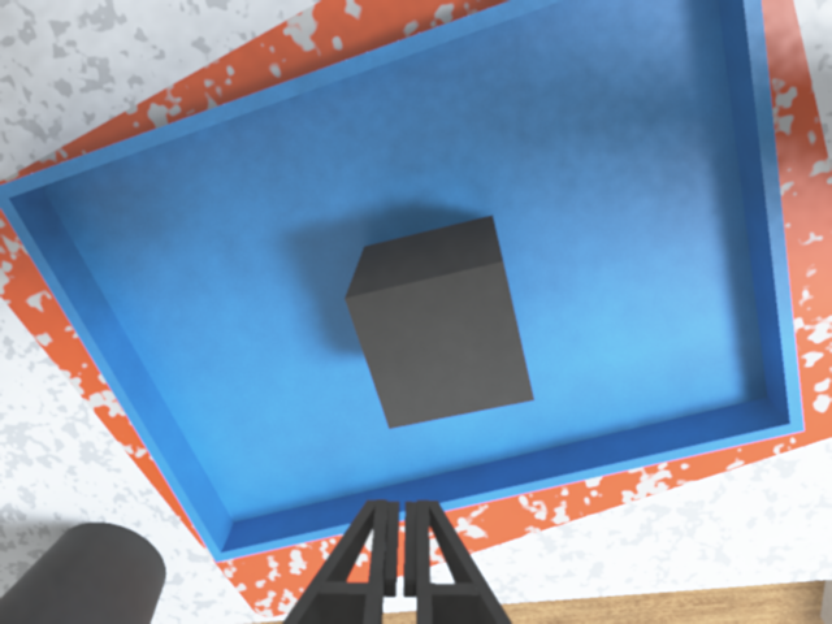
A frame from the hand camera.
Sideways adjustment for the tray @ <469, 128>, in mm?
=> right: 21 mm
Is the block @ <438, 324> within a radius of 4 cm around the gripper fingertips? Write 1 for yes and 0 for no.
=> 0
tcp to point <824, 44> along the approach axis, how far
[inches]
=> 5.5 in
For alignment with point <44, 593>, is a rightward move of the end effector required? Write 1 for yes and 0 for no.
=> 0
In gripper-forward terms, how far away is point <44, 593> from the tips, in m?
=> 0.103 m
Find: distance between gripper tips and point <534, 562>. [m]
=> 0.224 m
